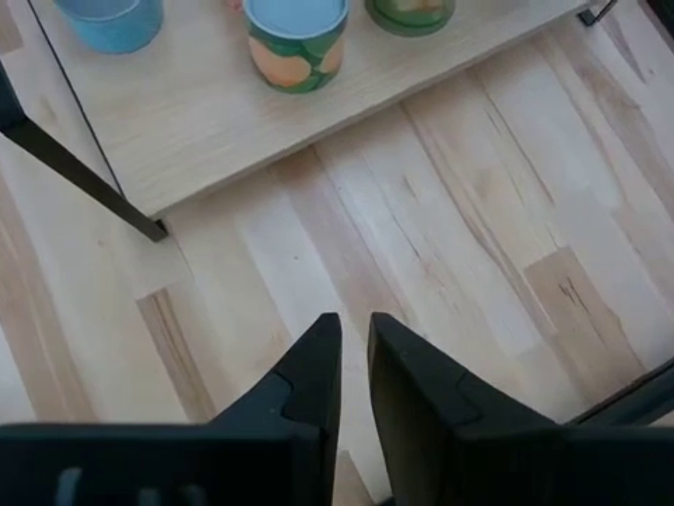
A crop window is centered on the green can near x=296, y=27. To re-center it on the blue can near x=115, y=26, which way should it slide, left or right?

left

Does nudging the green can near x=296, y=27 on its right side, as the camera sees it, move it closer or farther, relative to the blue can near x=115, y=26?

closer

